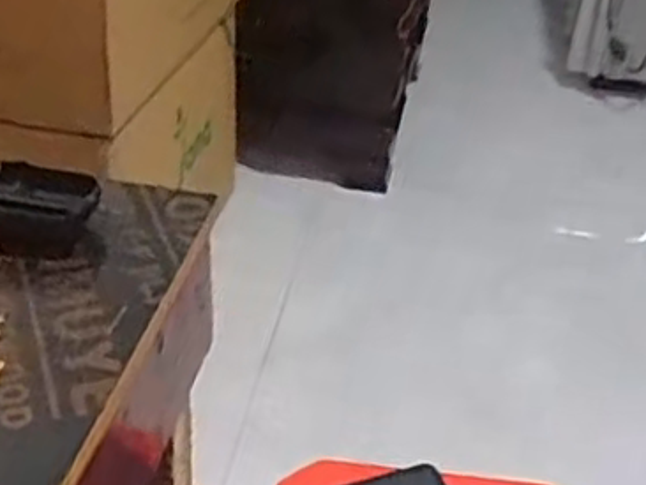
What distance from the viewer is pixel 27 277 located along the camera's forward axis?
562 millimetres

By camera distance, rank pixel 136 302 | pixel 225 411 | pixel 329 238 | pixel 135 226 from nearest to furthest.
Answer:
pixel 136 302, pixel 135 226, pixel 225 411, pixel 329 238

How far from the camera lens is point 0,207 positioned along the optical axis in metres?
0.60

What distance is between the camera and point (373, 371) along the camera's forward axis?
6.613ft

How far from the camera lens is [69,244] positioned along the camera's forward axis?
1.952 feet

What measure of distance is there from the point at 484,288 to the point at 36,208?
66.01 inches

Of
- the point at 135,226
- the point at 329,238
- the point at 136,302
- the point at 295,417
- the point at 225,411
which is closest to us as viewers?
the point at 136,302

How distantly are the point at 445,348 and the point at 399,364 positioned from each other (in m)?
0.12

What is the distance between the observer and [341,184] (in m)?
2.41

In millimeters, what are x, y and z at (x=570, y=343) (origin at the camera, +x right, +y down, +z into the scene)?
(545, 221, 2220)

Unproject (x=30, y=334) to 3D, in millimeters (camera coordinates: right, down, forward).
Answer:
(-148, 47, 522)

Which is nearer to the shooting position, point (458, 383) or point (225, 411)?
point (225, 411)

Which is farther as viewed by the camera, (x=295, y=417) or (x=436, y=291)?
(x=436, y=291)

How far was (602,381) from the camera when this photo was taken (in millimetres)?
2231

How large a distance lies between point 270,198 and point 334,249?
0.664 ft

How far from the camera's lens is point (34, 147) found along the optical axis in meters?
1.46

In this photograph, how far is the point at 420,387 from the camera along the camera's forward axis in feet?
6.83

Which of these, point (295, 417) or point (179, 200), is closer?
point (179, 200)

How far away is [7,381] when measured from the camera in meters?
0.49

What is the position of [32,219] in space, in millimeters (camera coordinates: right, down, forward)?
(-169, -13, 597)

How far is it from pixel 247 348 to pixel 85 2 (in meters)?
0.98

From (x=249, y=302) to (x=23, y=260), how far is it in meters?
1.69

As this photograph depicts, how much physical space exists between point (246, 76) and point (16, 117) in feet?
2.13
